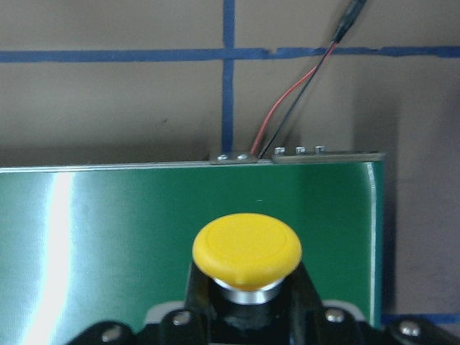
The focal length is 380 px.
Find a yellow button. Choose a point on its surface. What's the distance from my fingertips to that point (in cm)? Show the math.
Where the fingertips would meet: pixel (246, 285), depth ~ 16.0 cm
Yellow button: pixel (248, 250), depth ~ 13.8 cm
Forward = object depth - fingertip depth = 13.8 - 16.0 = -2.2 cm
Right of the fingertips ~ -0.1 cm
Down from the fingertips ~ -2.0 cm
Straight-line distance = sqrt(forward**2 + right**2 + down**2) = sqrt((-2.2)**2 + (-0.1)**2 + (-2.0)**2) = 3.0 cm
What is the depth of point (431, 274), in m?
0.37
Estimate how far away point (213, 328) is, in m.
0.14
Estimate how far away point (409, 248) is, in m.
0.36
